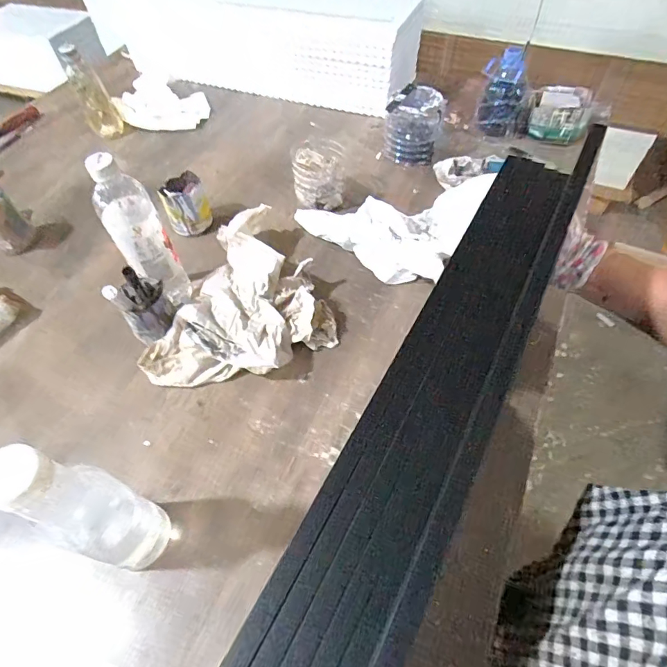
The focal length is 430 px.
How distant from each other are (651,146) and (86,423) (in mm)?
2533

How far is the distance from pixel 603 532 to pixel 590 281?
0.279 m

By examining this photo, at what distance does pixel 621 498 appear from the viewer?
0.880ft

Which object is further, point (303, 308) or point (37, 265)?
point (37, 265)

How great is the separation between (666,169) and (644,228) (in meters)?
0.281

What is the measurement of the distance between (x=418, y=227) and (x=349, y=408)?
0.956 feet

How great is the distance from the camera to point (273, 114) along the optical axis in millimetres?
966

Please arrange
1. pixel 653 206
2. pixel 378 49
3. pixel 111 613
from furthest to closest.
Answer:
pixel 653 206 → pixel 378 49 → pixel 111 613

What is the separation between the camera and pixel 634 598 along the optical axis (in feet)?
0.669

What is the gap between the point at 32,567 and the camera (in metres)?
0.458

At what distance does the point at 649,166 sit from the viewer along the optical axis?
6.746 feet

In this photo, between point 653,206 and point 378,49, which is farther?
point 653,206

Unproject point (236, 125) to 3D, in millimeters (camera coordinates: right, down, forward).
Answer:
(-214, -459, 960)

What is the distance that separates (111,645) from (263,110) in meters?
0.982

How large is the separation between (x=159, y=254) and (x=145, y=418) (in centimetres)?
21.2

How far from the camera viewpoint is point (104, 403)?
565 millimetres

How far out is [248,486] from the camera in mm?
483

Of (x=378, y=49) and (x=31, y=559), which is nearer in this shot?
(x=31, y=559)

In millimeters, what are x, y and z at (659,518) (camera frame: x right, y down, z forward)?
(176, 100, 235)

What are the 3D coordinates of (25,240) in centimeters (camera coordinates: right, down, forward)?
(-52.7, -15.8, 74.2)

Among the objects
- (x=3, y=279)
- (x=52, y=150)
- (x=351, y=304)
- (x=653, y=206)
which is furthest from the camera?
(x=653, y=206)

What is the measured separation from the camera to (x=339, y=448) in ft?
1.669

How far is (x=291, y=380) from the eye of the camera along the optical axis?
1.849 ft
